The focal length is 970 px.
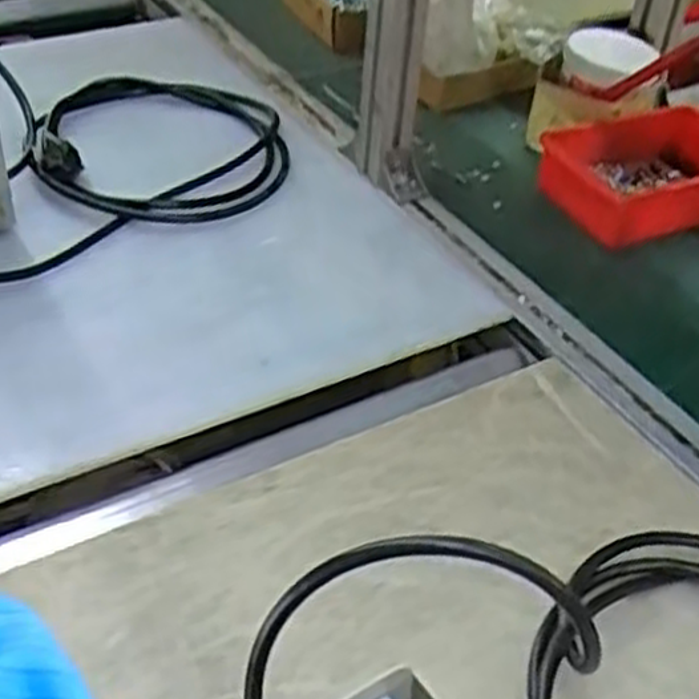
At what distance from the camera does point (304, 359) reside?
2.503ft

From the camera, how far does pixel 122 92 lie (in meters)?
1.027

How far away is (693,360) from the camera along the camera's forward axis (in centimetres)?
78.3

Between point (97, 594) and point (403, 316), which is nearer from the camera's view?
point (97, 594)

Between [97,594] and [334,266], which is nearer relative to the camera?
[97,594]

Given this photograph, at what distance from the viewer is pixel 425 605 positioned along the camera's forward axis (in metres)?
0.607

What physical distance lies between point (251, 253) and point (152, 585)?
1.114ft

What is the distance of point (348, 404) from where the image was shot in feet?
2.465

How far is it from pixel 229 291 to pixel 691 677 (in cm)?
45.4

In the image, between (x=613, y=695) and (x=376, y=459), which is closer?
(x=613, y=695)

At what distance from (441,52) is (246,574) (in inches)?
26.74

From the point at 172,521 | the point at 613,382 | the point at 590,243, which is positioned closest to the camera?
the point at 172,521

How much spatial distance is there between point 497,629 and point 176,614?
19.6cm

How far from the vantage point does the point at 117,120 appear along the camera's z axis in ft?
3.366

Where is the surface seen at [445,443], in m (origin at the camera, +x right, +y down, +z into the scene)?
(0.068, 0.067, 0.691)

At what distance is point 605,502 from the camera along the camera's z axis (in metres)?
0.673

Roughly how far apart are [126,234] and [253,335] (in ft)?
0.619

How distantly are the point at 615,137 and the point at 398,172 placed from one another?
22.0cm

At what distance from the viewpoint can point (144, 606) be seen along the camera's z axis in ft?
1.923

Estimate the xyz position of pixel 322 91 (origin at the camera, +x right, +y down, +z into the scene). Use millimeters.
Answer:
(-31, -293, 1101)

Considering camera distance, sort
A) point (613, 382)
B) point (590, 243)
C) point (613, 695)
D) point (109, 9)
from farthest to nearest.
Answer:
point (109, 9) → point (590, 243) → point (613, 382) → point (613, 695)

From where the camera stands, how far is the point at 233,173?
3.099ft

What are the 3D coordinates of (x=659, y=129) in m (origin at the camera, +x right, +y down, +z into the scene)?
(0.309, -0.219, 0.978)
